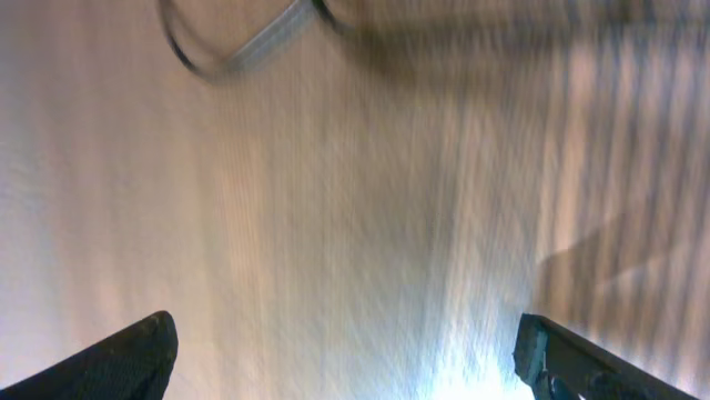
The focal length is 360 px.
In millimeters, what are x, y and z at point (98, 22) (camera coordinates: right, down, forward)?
(-175, -122, 246)

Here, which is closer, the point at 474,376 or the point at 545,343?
the point at 545,343

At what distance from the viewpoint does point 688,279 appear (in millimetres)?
84

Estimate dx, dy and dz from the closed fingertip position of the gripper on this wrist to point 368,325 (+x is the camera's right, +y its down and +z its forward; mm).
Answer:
(7, 15, 48)

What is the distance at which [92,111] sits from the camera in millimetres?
274

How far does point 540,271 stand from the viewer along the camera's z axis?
0.103m

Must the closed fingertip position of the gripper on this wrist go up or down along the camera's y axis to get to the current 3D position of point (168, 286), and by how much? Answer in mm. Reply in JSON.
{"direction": "down", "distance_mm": 24}

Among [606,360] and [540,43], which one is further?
[540,43]

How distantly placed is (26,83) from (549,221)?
0.479 meters

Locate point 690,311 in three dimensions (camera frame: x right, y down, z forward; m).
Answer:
(0.080, 0.027, 0.084)

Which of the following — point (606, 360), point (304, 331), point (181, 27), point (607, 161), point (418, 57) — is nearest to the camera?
point (606, 360)

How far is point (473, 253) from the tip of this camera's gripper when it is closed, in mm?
46

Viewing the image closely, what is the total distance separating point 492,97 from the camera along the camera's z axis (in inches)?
4.06

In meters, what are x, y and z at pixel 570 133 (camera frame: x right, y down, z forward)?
(0.057, -0.017, 0.093)

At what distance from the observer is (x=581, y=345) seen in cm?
7.4

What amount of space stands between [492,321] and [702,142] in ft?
0.229

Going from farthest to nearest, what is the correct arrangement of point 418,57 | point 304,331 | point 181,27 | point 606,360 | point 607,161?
point 181,27
point 304,331
point 418,57
point 607,161
point 606,360

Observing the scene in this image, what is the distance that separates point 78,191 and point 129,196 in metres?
0.106

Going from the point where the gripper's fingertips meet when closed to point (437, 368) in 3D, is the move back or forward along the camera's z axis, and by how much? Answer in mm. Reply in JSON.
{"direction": "forward", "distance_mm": 32}

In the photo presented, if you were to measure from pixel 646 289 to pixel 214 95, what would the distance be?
0.185 m

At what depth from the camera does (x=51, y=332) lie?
17.13 inches

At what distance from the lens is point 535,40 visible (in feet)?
0.309

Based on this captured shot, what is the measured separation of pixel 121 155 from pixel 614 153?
0.285m

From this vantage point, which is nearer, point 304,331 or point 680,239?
point 680,239

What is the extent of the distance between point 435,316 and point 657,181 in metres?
0.074

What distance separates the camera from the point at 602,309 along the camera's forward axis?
0.095 m

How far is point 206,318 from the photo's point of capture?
219 mm
